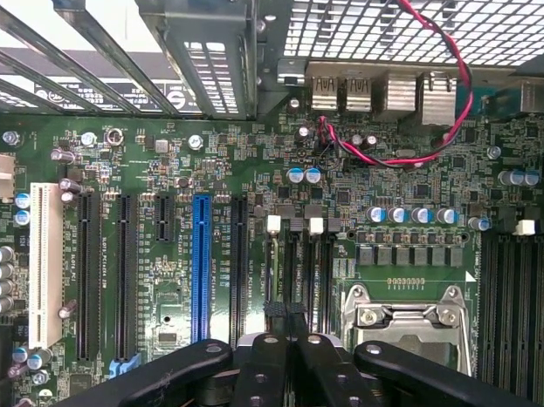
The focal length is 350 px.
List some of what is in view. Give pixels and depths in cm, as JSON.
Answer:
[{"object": "processor socket", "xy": [407, 319], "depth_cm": 19.2}]

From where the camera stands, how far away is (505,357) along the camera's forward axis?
198 millimetres

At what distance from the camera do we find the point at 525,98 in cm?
17.4

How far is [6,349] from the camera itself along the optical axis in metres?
0.180

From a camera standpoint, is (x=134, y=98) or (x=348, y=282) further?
(x=348, y=282)

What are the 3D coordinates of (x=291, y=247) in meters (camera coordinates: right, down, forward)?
(0.011, 0.025, 0.192)

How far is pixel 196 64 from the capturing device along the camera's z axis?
11.4 cm

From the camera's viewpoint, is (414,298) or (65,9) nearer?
(65,9)

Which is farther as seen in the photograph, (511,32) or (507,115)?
(507,115)

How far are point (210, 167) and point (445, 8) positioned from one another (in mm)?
129

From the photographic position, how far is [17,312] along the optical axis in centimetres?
18.8

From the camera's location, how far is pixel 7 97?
6.26 inches

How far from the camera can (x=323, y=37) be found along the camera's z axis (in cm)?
13.6

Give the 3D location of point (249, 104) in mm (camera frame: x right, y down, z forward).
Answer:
(-11, -47, 164)

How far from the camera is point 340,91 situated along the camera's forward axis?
0.183 meters

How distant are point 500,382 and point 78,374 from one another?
242 millimetres

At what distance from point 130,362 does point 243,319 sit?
0.210 ft

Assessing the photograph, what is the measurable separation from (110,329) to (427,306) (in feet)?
0.590
